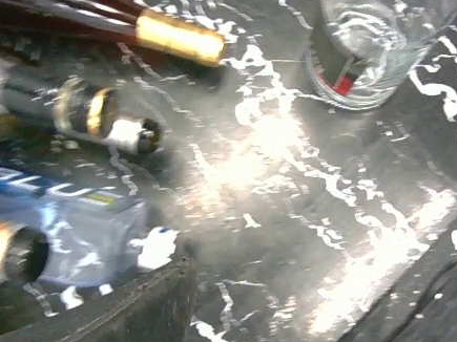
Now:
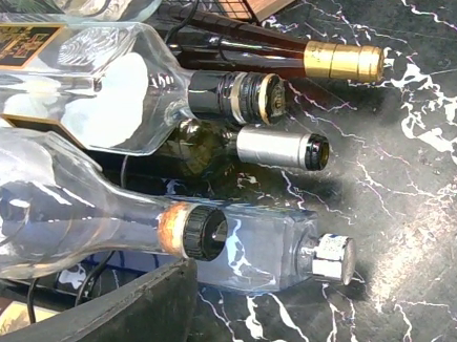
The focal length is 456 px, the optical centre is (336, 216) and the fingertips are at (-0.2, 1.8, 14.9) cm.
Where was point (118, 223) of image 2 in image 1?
out of view
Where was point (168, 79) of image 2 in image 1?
out of view
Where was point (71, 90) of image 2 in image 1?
out of view
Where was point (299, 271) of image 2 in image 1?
[125, 262]
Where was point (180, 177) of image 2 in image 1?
out of view
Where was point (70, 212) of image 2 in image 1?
out of view
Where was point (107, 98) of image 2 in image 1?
out of view
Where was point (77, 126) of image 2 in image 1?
out of view
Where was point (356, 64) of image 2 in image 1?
[196, 48]
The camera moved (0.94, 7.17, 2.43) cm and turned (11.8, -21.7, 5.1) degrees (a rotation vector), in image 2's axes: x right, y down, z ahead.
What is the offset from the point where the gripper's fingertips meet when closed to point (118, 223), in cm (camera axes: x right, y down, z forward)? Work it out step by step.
Same point in image 1: out of view, so can't triangulate
Depth by eye ≈ 24.3 cm
Right of the camera = (x − centre x) × depth ÷ focal length = (118 − 336) × 24.3 ÷ 456 = -11.6 cm
Down from the camera = (y − centre y) × depth ÷ focal length = (223 − 216) × 24.3 ÷ 456 = 0.4 cm
Offset = (right, down, depth) − fingertips = (-11.6, 0.4, 24.3) − (-0.2, 1.8, 14.9) = (-11.4, -1.4, 9.4) cm
Would the fingertips close on that exact spot? no
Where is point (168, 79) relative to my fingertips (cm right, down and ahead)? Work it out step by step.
Same point in image 1: out of view, so can't triangulate
Depth by eye ≈ 26.7 cm
Right of the camera = (x − centre x) × depth ÷ focal length = (168 − 336) × 26.7 ÷ 456 = -9.8 cm
Down from the camera = (y − centre y) × depth ÷ focal length = (79 − 216) × 26.7 ÷ 456 = -8.0 cm
Offset = (right, down, depth) − fingertips = (-9.8, -8.0, 26.7) − (-0.2, 1.8, 14.9) = (-9.6, -9.8, 11.8) cm
Would the fingertips close on that exact spot? no
